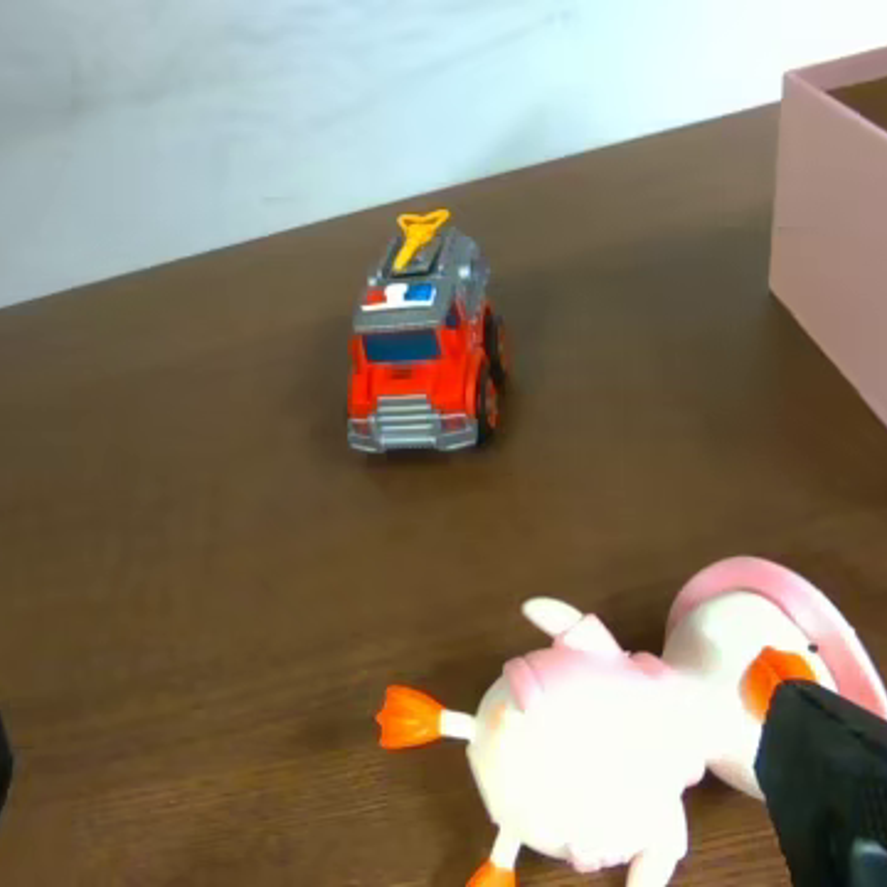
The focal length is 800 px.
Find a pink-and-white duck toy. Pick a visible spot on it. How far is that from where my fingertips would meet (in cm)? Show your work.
Where the fingertips would meet: pixel (380, 728), depth ≈ 9.5 cm
Pink-and-white duck toy: pixel (602, 725), depth ≈ 19.2 cm
Forward = object depth - fingertip depth = 19.2 - 9.5 = 9.7 cm
Right of the fingertips ≈ 5.2 cm
Down from the fingertips ≈ 3.4 cm
Total distance = sqrt(forward^2 + right^2 + down^2) = sqrt(9.7^2 + 5.2^2 + 3.4^2) = 11.5 cm
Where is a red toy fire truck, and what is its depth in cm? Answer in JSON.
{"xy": [427, 348], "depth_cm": 32.3}
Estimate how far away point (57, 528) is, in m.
0.381
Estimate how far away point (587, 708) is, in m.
0.194
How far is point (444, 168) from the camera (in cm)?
57.5
